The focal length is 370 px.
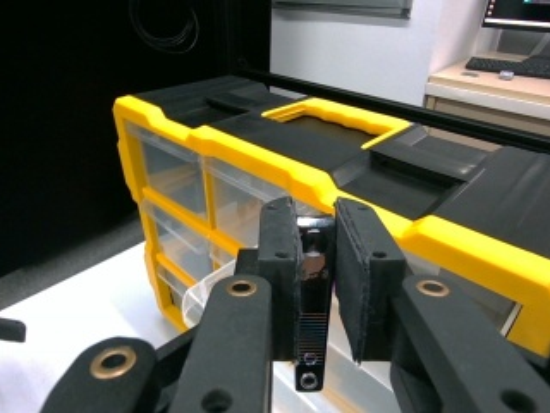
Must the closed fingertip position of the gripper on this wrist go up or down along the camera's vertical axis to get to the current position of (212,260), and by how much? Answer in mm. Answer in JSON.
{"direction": "down", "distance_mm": 47}

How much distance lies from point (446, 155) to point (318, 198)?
0.111 meters

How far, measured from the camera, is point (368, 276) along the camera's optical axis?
73 millimetres

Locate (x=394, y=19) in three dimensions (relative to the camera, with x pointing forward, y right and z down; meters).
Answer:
(1.277, 0.413, -0.644)

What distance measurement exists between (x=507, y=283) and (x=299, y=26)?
61.71 inches

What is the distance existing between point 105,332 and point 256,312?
1.743 ft

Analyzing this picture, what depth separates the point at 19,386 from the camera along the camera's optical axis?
45.2cm

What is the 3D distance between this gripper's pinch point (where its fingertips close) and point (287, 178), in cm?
13.1

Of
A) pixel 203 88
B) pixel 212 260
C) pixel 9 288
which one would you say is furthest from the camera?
pixel 9 288

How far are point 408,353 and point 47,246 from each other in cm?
164.2

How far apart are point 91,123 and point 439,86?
4.047ft

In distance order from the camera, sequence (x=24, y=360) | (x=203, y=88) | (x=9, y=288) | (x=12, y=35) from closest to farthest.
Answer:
1. (x=203, y=88)
2. (x=24, y=360)
3. (x=12, y=35)
4. (x=9, y=288)

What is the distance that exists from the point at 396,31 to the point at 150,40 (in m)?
0.883

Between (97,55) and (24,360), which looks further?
(97,55)

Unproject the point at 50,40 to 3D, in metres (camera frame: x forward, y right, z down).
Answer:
(1.170, -0.700, -0.519)

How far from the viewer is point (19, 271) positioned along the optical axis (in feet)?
4.916

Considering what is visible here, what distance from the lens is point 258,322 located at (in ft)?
0.197

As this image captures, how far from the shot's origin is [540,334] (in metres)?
0.161

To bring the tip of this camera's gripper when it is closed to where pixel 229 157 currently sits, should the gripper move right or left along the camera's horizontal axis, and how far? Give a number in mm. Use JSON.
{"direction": "left", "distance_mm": 45}

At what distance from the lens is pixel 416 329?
61mm

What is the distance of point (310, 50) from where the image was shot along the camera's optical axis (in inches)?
60.57

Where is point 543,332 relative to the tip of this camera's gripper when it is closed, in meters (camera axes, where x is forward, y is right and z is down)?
(0.047, 0.106, 0.049)

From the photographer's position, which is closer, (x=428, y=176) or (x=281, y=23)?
(x=428, y=176)

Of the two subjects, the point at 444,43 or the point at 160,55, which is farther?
the point at 160,55

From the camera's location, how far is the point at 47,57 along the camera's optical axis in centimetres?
118.1

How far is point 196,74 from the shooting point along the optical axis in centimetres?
158.6

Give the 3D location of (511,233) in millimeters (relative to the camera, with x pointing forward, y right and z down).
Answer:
(180, 116, 13)
